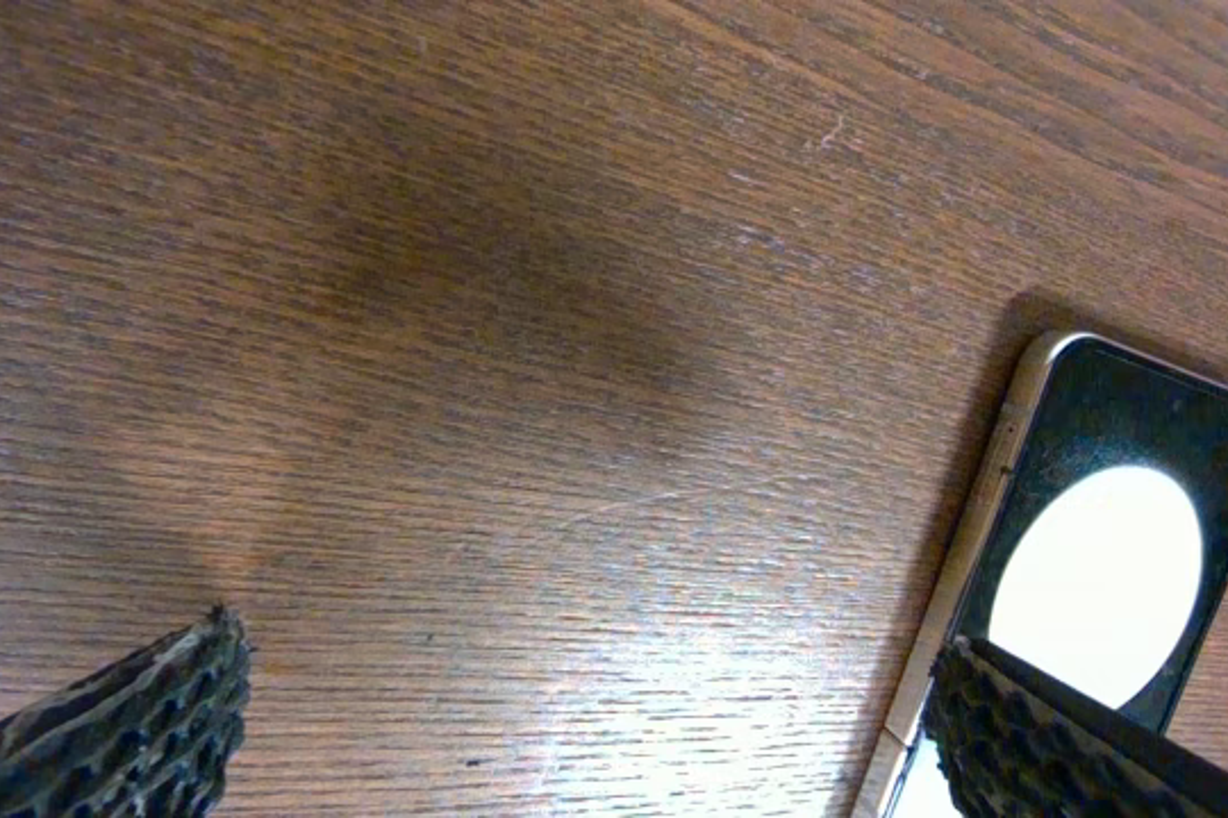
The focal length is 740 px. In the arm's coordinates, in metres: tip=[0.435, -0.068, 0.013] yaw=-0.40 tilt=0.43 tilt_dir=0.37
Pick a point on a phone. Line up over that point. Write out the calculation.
Phone: at (1115, 557)
Where the gripper would land: (554, 605)
Gap right in the picture ≈ 0.114 m
Gap up in the picture ≈ -0.002 m
Picture right, in the arm's axes = (cos(yaw), sin(yaw)) = (cos(-0.40), sin(-0.40)) = (0.921, -0.389)
Picture up, in the arm's axes = (-sin(yaw), cos(yaw)) = (0.389, 0.921)
Move = gap right × picture right + gap up × picture up = 0.114 × (0.921, -0.389) + (-0.002) × (0.389, 0.921) = (0.104, -0.046) m
Target = tip + move = (0.435, -0.068) + (0.104, -0.046) = (0.539, -0.114) m
Length of the move = √(0.104² + (-0.046)²) = 0.114 m
Lined up before moving (within 0.02 m)? 0.114 ≥ 0.02, so no
